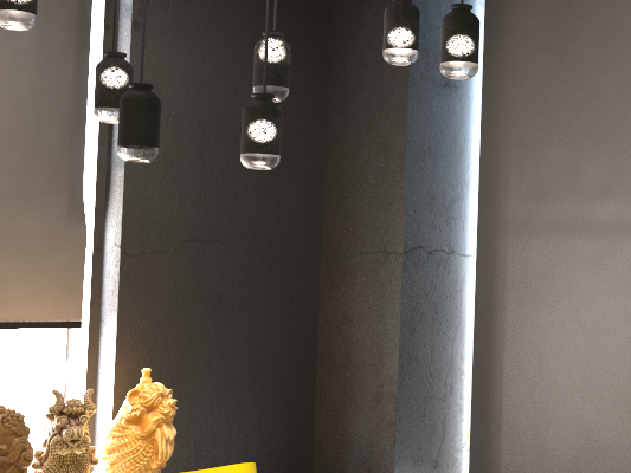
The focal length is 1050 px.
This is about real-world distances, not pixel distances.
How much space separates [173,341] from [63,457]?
865mm

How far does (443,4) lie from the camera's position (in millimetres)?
4995

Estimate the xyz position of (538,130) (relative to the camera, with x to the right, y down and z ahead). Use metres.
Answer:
(1.02, -0.49, 4.76)

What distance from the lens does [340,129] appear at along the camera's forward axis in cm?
535

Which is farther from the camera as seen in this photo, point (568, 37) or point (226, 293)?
point (226, 293)

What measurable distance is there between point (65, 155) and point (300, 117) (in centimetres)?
120

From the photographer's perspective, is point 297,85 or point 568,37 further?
point 297,85

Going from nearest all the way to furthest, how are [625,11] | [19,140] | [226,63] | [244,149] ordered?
1. [244,149]
2. [625,11]
3. [19,140]
4. [226,63]

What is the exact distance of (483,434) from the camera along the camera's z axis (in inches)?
197

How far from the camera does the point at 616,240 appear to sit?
14.3 ft

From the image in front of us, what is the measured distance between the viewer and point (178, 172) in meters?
4.99

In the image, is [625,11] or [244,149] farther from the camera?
[625,11]

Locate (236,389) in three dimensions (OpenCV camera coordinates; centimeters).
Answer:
(-39, 75, 518)

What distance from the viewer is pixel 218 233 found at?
512cm

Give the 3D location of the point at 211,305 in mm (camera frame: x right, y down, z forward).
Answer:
(-504, 334, 5101)

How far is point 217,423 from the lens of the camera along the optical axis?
202 inches

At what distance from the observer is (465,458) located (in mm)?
5107

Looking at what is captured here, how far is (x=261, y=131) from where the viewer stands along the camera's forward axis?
125 inches

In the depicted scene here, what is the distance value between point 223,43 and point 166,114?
47 cm

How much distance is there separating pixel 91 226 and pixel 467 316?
1.86m

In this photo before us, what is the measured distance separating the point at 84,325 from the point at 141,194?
70 cm

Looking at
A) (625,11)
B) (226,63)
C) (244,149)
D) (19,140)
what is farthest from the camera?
(226,63)

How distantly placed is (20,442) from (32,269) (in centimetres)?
97
